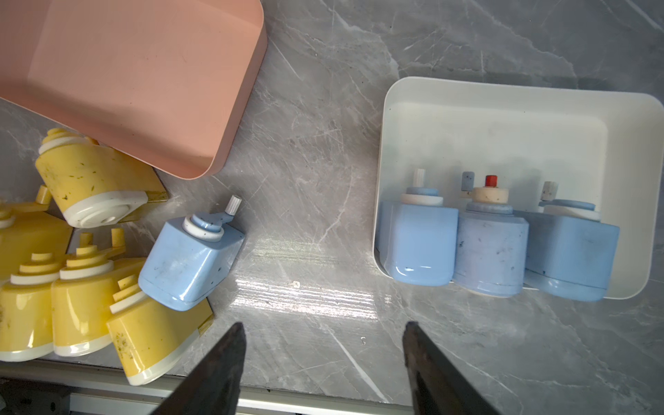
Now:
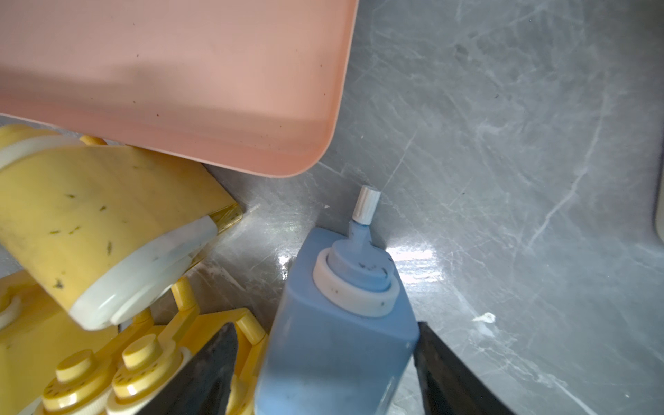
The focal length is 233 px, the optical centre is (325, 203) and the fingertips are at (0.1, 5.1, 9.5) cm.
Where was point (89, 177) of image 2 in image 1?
[92, 158]
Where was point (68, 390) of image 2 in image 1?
[36, 265]
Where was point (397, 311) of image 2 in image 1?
[216, 243]
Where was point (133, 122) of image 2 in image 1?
[117, 135]
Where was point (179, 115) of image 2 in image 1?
[145, 138]
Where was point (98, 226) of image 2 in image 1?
[90, 178]
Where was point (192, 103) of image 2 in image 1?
[153, 133]
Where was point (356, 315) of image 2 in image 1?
[192, 236]
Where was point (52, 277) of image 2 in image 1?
[63, 194]
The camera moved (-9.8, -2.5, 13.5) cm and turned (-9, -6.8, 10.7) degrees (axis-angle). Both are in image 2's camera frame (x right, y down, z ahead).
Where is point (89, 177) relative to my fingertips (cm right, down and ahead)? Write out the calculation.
Same point in image 1: (92, 158)
Lens distortion: small
Corrected for the turn = (92, 158) rotated by (9, 6.8, -10.7) degrees = (129, 165)
Disparity in x = 129 - 89 = 40 px
Pixels from centre = 129 - 325 = -196 px
Depth = (focal length × move right - pixels from centre × move ahead) / disparity = (233 × (-9.8) - (-196) × 13.5) / 40 = (-2283.4 - (-2646)) / 40 = 362.6 / 40 = 9.1 cm
Right of the camera = (x - centre x) × depth / focal length = (89 - 325) × 9.1 / 233 = -9.2 cm
Down from the camera = (y - centre y) × depth / focal length = (177 - 203) × 9.1 / 233 = -1.0 cm
Offset = (right, down, depth) - fingertips = (-9.2, -1.0, 9.1) - (0.1, 5.1, 9.5) = (-9.3, -6.1, -0.4) cm
If I closed now, would that point be between the fingertips? no
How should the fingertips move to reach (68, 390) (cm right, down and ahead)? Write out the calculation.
Same point in image 1: (36, 265)
Lens distortion: small
Corrected for the turn = (36, 265) rotated by (9, 6.8, -10.7) degrees = (117, 264)
Disparity in y = 264 - 390 = -126 px
Pixels from centre = 264 - 203 = 61 px
Depth = (focal length × move down - pixels from centre × move ahead) / disparity = (233 × (-2.5) - 61 × 13.5) / (-126) = (-582.5 - 823.5) / (-126) = -1406 / (-126) = 11.2 cm
Right of the camera ≈ -12.4 cm
Down from the camera ≈ 8.5 cm
Offset = (right, down, depth) - fingertips = (-12.4, 8.5, 11.2) - (0.1, 5.1, 9.5) = (-12.5, 3.4, 1.7) cm
If I closed now, would that point be between the fingertips? no
